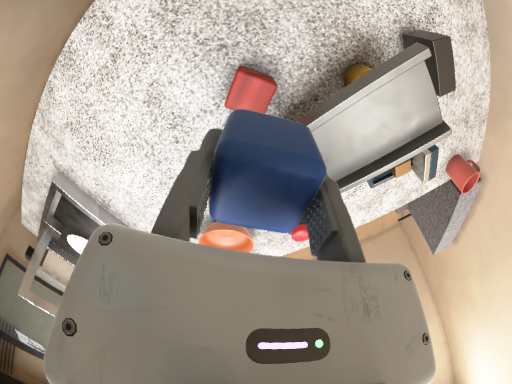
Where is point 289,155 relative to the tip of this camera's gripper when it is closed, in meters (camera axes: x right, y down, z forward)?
(0.010, 0.017, -0.056)

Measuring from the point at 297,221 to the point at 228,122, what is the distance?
0.066 m

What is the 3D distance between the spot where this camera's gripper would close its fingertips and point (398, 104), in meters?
0.202

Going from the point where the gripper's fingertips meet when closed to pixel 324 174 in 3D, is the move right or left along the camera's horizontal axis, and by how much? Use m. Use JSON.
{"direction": "right", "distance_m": 0.027}

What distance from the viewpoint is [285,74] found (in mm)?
285

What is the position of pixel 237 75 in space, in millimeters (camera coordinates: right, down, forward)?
(-24, -154, 234)

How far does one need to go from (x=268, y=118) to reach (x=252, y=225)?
6.3 cm

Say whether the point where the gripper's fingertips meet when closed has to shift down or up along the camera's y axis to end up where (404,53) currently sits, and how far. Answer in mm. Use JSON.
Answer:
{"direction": "up", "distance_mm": 119}

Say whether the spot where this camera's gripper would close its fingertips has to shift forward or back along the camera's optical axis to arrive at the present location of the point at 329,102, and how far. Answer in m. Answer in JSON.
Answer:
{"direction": "forward", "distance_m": 0.067}

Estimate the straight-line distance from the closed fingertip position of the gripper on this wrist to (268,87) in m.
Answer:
0.151

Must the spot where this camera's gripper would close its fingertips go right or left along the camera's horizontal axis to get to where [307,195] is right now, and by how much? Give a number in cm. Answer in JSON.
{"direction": "right", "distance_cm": 2.0}

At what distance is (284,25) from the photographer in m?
0.227

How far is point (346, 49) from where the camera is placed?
0.816 feet

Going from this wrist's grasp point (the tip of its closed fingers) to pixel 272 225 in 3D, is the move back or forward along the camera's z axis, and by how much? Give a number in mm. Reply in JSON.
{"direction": "back", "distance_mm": 30}

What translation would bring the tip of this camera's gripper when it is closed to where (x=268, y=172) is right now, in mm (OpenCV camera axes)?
(1, 24, -55)

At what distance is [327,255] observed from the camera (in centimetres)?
8.5

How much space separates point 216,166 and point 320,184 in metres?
0.050

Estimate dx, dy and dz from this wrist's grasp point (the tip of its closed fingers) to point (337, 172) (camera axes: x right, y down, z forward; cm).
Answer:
(12.7, 0.1, 16.4)

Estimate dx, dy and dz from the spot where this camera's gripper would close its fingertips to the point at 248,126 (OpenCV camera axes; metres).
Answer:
(-0.009, 0.000, -0.045)

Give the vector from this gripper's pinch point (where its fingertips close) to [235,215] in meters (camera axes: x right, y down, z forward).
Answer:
(-0.016, 0.046, -0.035)
